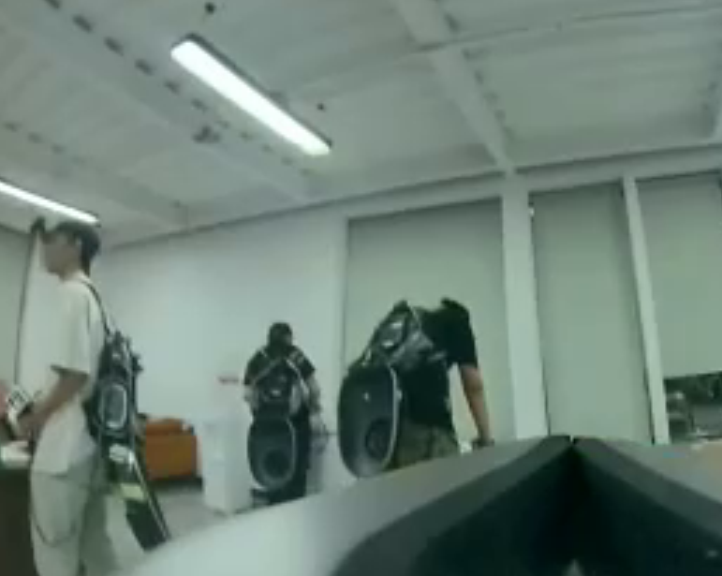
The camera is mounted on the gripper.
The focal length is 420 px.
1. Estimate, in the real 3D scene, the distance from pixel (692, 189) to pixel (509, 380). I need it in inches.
89.7in
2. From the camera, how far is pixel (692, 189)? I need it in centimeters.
270.5cm
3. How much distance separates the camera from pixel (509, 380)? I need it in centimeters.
334.0cm
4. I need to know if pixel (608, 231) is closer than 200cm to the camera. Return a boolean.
false
